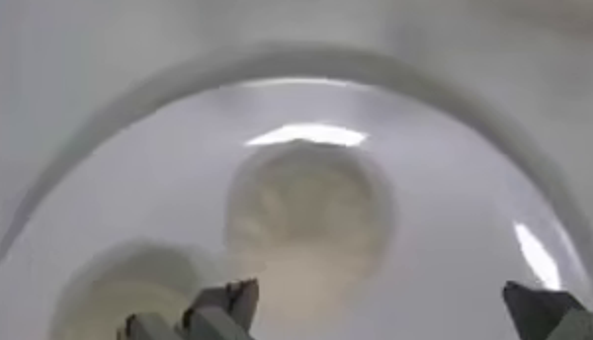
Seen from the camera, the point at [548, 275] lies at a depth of 34 cm.
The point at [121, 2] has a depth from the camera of 35 cm.
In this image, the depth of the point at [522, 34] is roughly 36 cm.
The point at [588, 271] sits 35 cm from the camera.
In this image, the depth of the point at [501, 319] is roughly 35 cm.
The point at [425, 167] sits 34 cm from the camera.
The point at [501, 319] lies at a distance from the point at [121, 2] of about 27 cm.
